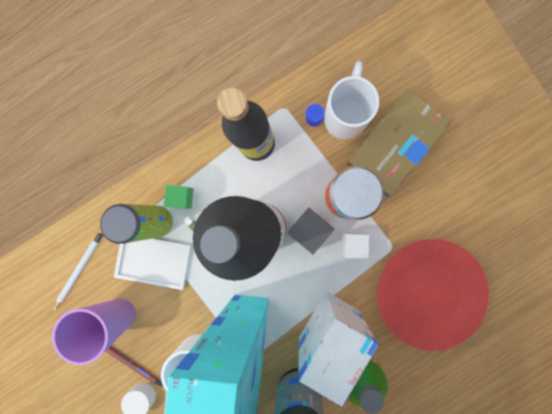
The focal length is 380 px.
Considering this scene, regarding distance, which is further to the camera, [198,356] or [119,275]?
[119,275]

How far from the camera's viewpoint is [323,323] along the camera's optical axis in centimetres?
50.1

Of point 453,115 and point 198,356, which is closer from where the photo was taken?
point 198,356

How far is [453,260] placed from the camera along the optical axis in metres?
0.59

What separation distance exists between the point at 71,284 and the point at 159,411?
254 millimetres

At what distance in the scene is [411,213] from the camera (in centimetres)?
60.8

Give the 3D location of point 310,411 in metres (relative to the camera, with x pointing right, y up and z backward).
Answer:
(0.045, -0.264, -0.484)

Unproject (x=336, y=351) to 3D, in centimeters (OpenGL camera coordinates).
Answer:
(7.4, -17.4, -45.1)

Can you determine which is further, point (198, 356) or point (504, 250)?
point (504, 250)

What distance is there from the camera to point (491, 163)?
0.60 meters

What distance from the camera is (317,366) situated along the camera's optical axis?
0.45 metres

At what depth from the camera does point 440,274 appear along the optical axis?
599 millimetres

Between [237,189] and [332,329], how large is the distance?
0.28 meters

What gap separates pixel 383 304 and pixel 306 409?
0.654 ft

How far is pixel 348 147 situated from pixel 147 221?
33.1cm

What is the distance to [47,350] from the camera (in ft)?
2.11

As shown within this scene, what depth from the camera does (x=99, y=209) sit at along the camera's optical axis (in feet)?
2.10
